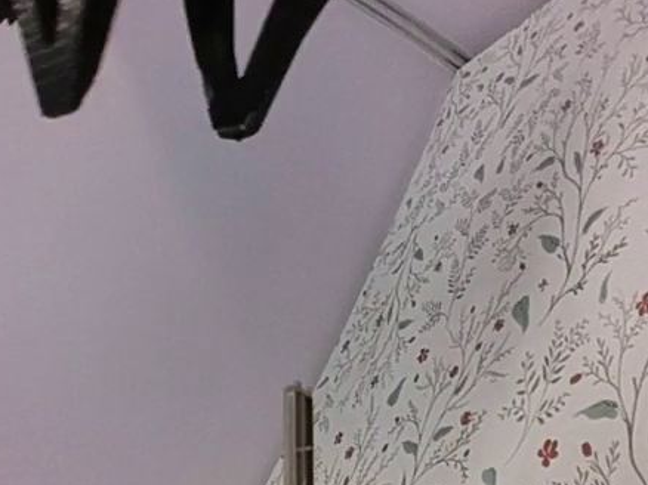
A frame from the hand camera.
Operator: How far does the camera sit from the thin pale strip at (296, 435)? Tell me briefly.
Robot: 9.5 cm.
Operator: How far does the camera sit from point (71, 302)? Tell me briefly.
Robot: 58.8 cm.
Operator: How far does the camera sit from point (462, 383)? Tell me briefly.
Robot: 38.3 cm.
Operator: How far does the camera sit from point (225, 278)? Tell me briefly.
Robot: 65.8 cm.
